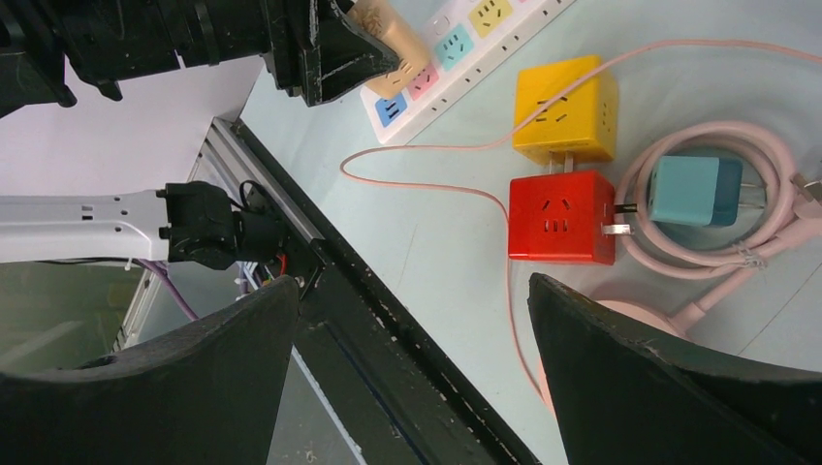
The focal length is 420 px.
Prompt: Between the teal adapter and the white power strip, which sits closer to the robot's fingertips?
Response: teal adapter

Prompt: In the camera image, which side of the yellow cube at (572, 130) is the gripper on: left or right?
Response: left

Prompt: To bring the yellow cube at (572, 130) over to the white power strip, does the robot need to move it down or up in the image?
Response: up

